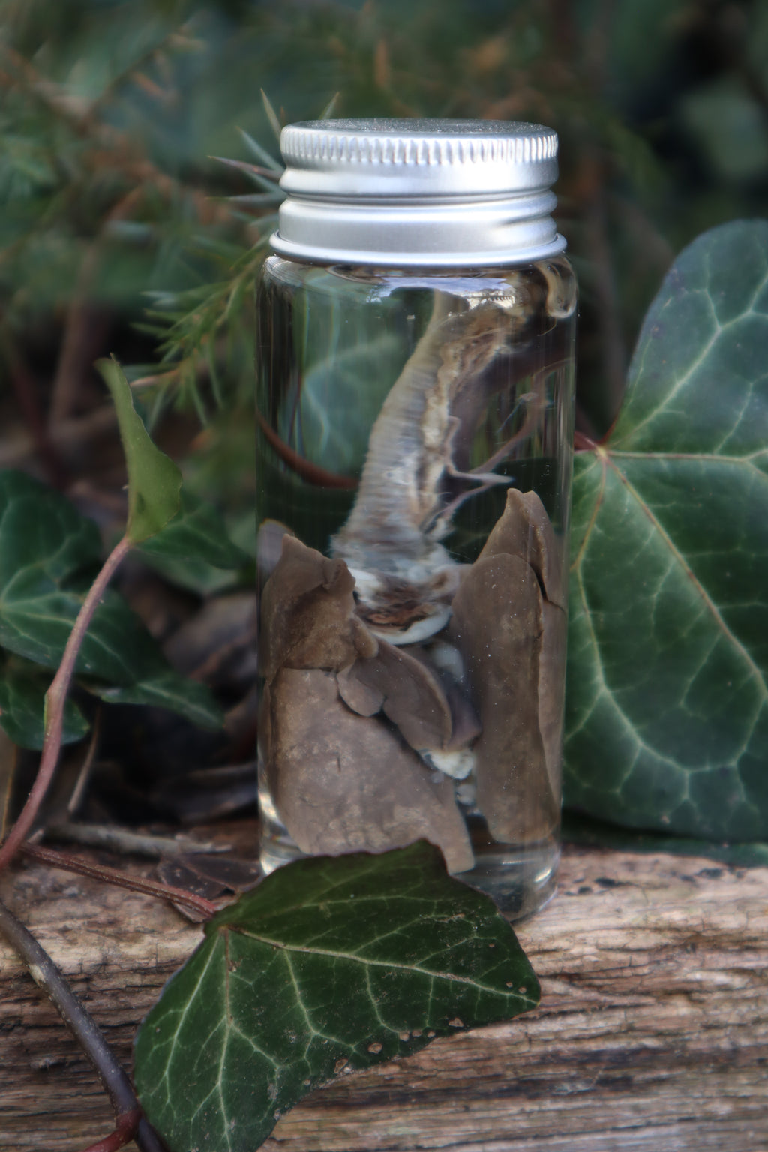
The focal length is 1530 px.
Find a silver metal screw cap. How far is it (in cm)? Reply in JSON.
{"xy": [418, 193], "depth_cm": 13.0}
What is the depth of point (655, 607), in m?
0.163
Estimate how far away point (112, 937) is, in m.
0.149
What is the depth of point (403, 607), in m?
0.143
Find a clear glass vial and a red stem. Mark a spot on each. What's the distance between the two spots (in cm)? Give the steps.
Clear glass vial: pixel (418, 500), depth ≈ 14.3 cm
Red stem: pixel (120, 879), depth ≈ 14.6 cm
Offset in the image plane ≈ 4.6 cm
Depth offset = 14.6 − 14.3 = 0.3 cm
Distance = √(offset in the image plane² + depth offset²) = √(4.6² + 0.3²) = 4.6 cm
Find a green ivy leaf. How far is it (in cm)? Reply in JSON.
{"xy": [142, 463], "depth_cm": 14.2}
